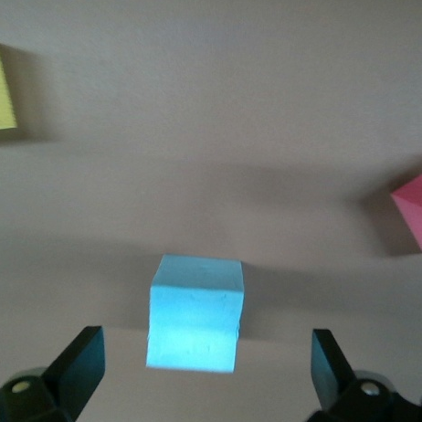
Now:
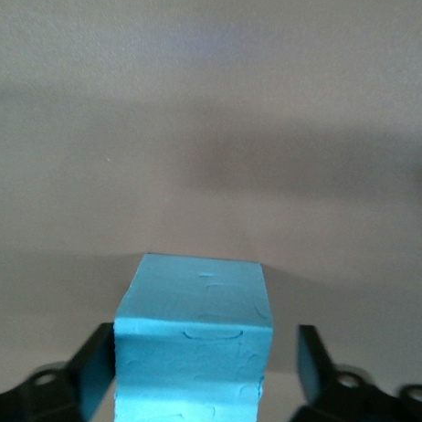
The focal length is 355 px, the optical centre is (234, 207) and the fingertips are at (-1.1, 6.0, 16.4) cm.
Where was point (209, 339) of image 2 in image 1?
[206, 300]
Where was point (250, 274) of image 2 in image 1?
[233, 267]
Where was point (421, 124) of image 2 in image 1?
[342, 166]
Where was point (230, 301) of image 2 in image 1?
[219, 279]
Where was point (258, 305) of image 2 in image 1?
[236, 282]
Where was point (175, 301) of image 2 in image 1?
[186, 279]
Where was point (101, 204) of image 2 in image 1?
[136, 221]
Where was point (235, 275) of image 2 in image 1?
[223, 267]
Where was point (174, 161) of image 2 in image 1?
[185, 193]
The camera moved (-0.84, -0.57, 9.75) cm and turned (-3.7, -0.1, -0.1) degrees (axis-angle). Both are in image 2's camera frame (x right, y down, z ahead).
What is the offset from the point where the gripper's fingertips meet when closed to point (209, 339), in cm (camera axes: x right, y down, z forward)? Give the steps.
Same point in image 1: (206, 300)
Lens distortion: small
Corrected for the turn = (206, 300) rotated by (3.7, 0.1, 0.1) degrees = (207, 276)
Disparity in y = 276 - 339 = -63 px
Pixels from centre = 276 - 207 = 69 px
Depth = (focal length × move down - pixels from centre × move ahead) / disparity = (355 × (-0.57) - 69 × 9.75) / (-63) = (-202.35 - 672.75) / (-63) = -875.1 / (-63) = 13.9 cm
Right of the camera = (x - centre x) × depth / focal length = (209 - 234) × 13.9 / 355 = -1.0 cm
Down from the camera = (y - centre y) × depth / focal length = (339 - 207) × 13.9 / 355 = 5.2 cm
From the fingertips = (right, down, depth) - fingertips = (-1.0, 5.2, 13.9) - (-1.1, 6.0, 16.4) = (0.1, -0.8, -2.5) cm
Is that point where the fingertips would close? maybe
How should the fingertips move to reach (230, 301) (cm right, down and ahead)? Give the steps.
Same point in image 1: (219, 279)
Lens distortion: small
Corrected for the turn = (219, 279) rotated by (3.7, 0.1, 0.1) degrees = (220, 255)
Disparity in y = 255 - 301 = -46 px
Pixels from centre = 255 - 207 = 48 px
Depth = (focal length × move down - pixels from centre × move ahead) / disparity = (355 × (-0.57) - 48 × 9.75) / (-46) = (-202.35 - 468) / (-46) = -670.35 / (-46) = 14.6 cm
Right of the camera = (x - centre x) × depth / focal length = (230 - 234) × 14.6 / 355 = -0.2 cm
Down from the camera = (y - centre y) × depth / focal length = (301 - 207) × 14.6 / 355 = 3.9 cm
From the fingertips = (right, down, depth) - fingertips = (-0.2, 3.9, 14.6) - (-1.1, 6.0, 16.4) = (0.9, -2.1, -1.8) cm
Is that point where the fingertips would close? no
